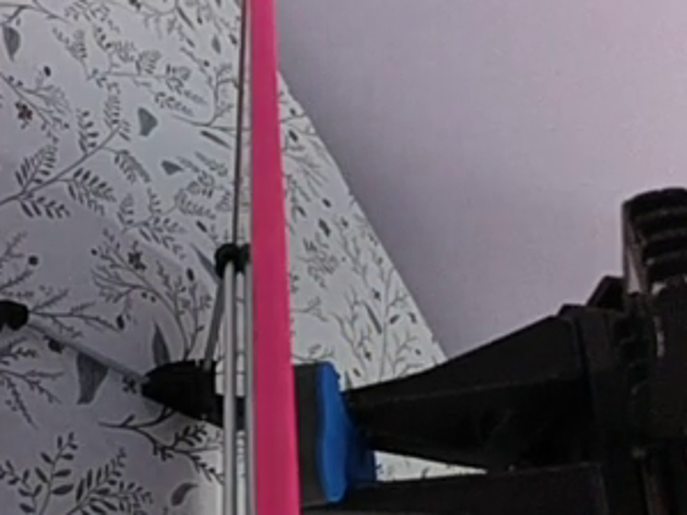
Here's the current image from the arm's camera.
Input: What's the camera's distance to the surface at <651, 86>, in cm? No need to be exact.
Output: About 71 centimeters
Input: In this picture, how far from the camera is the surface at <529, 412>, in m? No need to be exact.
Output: About 0.21 meters
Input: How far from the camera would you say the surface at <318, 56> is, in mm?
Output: About 840 millimeters
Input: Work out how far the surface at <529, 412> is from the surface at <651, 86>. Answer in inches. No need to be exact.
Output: About 23 inches
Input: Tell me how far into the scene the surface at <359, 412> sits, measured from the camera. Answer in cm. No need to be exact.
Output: About 21 centimeters
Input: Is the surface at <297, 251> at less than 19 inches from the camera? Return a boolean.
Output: False
